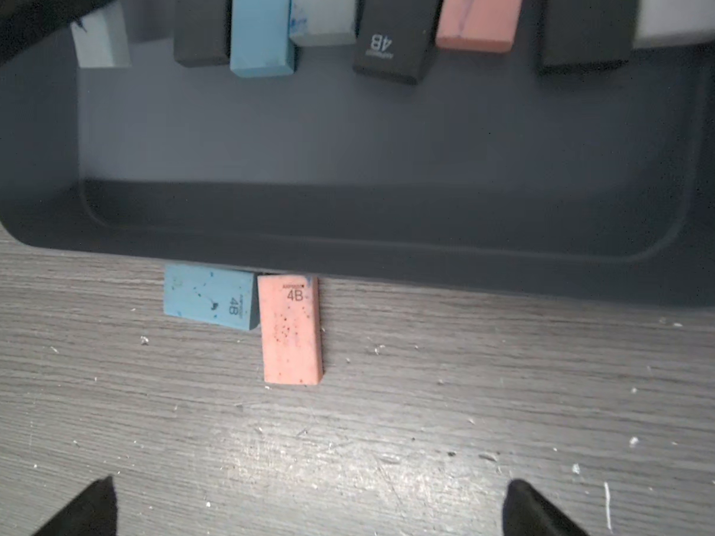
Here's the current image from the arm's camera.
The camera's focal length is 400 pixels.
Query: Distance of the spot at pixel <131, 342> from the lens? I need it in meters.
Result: 0.190
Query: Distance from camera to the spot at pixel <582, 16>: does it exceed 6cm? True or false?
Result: True.
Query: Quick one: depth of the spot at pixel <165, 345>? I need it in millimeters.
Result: 187
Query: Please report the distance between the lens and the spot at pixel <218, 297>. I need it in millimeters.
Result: 169
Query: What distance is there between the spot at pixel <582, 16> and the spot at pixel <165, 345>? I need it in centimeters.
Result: 20.5
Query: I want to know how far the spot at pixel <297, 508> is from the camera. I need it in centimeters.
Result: 18.0
